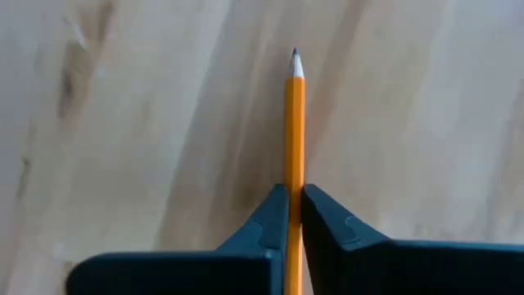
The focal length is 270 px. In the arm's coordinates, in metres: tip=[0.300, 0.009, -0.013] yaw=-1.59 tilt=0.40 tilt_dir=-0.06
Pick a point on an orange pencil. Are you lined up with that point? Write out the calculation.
Orange pencil: pixel (295, 123)
Spot straight below the gripper: (291, 193)
Offset right in the image ≈ 0.000 m
Offset up in the image ≈ 0.026 m
Image right, in the arm's axes = (cos(yaw), sin(yaw)) = (cos(-1.59), sin(-1.59)) = (-0.019, -1.000)
Image up, in the arm's axes = (-sin(yaw), cos(yaw)) = (1.000, -0.019)
Move = offset right × image right + offset up × image up = 0.000 × (-0.019, -1.000) + 0.026 × (1.000, -0.019) = (0.026, 0.000) m
Target = tip + move = (0.300, 0.009) + (0.026, 0.000) = (0.326, 0.009) m
Distance to move = √(0.026² + 0.000²) = 0.026 m
Lined up (within 0.02 m)? 0.026 ≥ 0.02, so no
